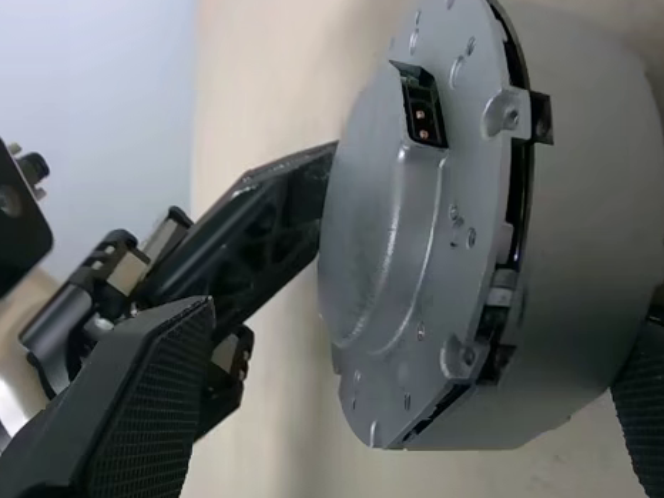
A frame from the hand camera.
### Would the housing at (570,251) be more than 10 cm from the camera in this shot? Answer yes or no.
no

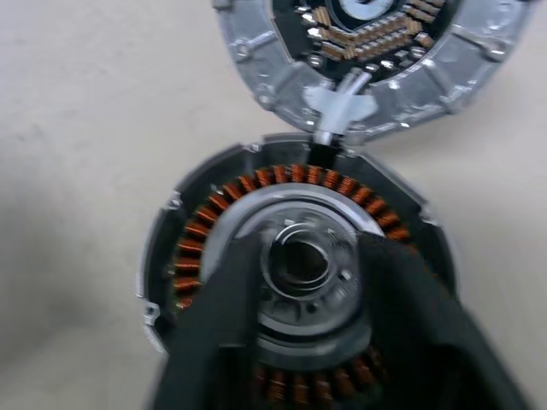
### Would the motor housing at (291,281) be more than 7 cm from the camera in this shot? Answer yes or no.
yes

